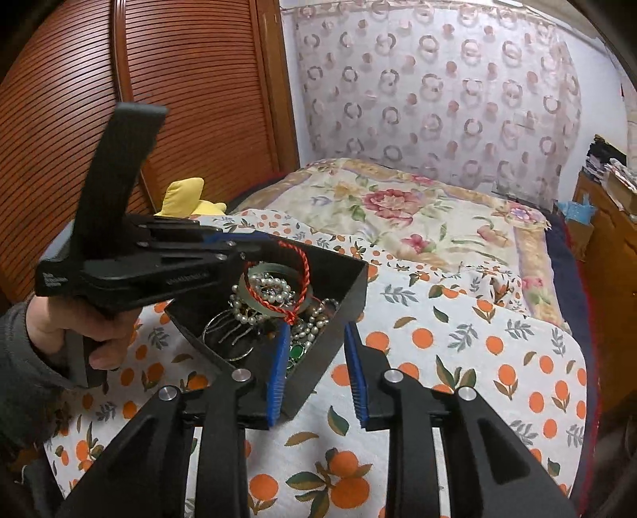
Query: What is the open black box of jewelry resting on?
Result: It is on a bed, on white fabric printed with oranges and leaves.
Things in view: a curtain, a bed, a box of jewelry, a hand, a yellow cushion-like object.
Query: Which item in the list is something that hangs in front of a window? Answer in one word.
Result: Curtain
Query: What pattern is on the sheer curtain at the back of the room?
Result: The curtain has a pattern of rings and small dots.
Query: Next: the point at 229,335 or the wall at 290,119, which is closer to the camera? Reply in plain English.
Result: The point at 229,335, it seems.
